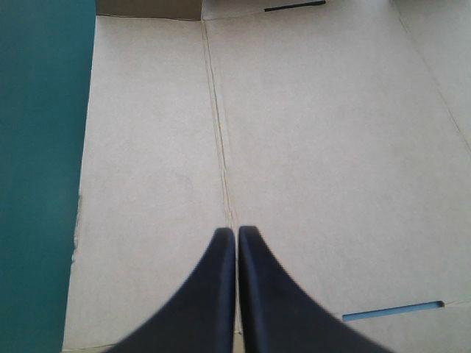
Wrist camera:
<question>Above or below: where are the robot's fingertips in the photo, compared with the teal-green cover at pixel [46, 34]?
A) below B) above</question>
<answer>A</answer>
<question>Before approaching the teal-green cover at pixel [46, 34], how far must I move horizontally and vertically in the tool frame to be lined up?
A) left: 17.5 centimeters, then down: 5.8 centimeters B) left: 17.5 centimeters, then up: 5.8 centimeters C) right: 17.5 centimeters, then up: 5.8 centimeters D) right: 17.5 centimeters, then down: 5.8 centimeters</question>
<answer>B</answer>
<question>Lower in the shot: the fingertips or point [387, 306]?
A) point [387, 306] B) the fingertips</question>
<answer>A</answer>
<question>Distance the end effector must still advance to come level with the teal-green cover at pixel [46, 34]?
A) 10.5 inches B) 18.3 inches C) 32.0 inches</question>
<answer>A</answer>
